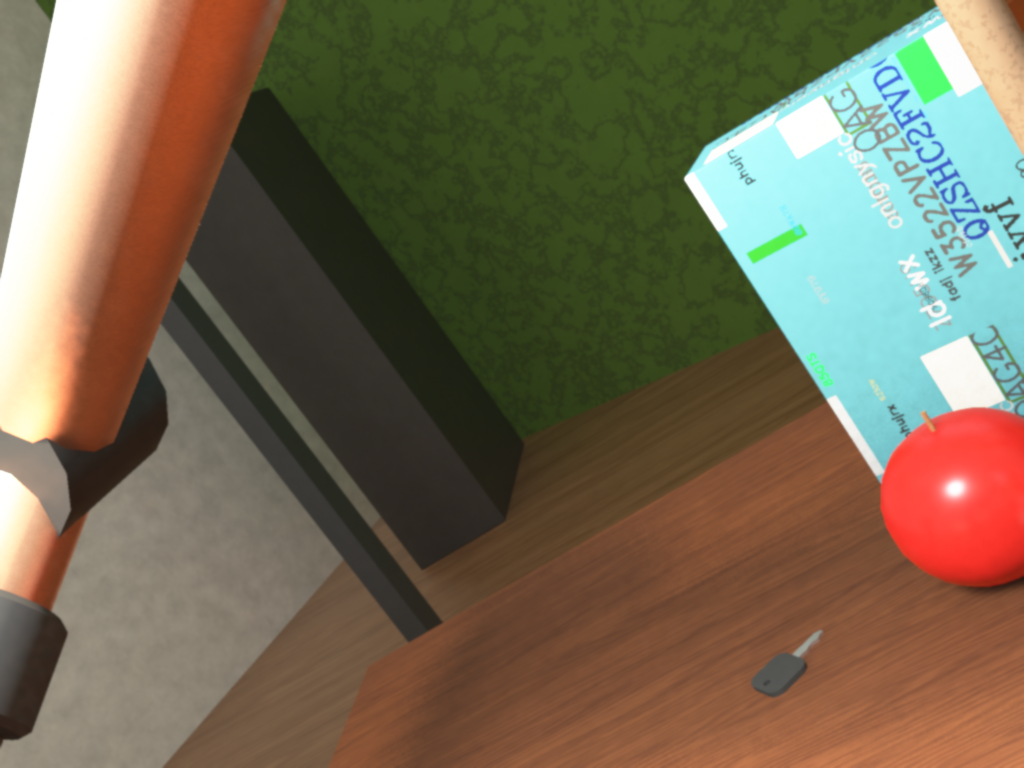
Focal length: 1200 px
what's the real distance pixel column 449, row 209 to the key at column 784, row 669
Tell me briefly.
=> Around 3.157 meters, point to point.
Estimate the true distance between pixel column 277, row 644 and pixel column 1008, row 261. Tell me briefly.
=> That's roughly 3.357 meters.
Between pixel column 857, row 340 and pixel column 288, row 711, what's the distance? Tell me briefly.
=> I'd say 2.738 meters.
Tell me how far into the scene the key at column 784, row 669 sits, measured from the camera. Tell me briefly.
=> About 0.600 meters from the camera.
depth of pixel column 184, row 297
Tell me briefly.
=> Roughly 1.466 meters.
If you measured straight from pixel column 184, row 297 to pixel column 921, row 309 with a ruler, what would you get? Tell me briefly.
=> Just about 1.037 meters.
